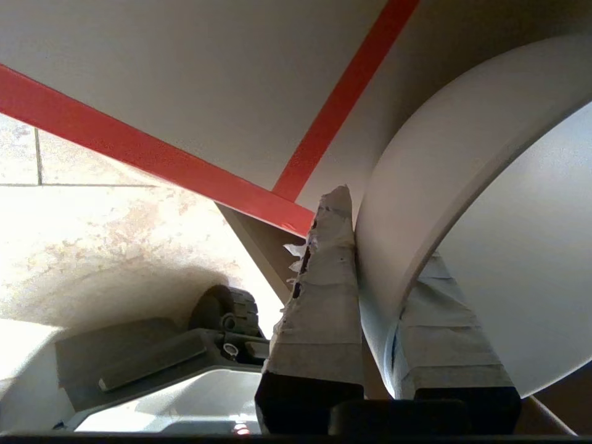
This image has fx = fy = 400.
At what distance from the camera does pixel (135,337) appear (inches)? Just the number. 26.3
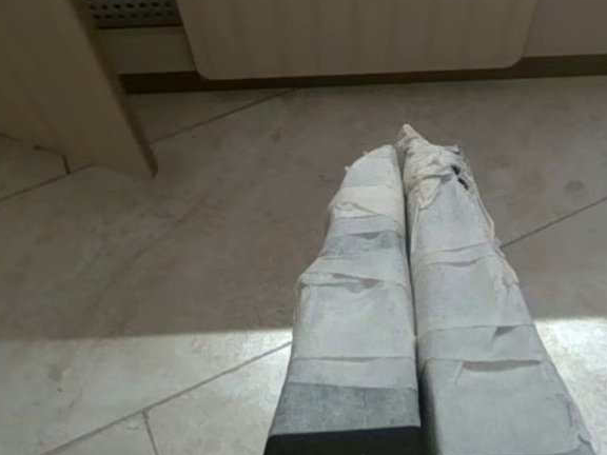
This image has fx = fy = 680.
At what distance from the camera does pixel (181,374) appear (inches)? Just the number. 29.8
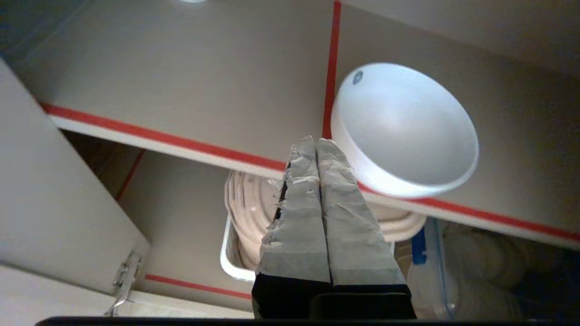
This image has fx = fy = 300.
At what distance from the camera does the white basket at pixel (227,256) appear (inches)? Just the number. 16.3
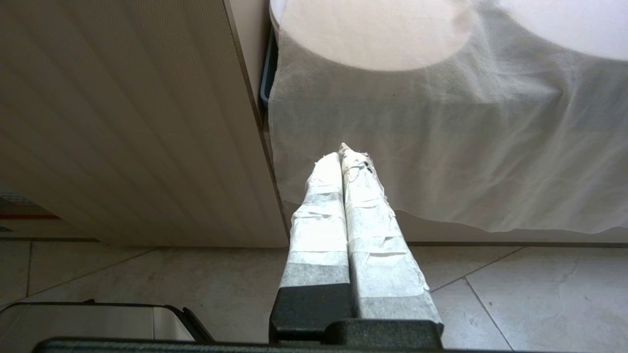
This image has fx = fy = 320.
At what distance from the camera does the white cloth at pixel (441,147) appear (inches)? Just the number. 15.7
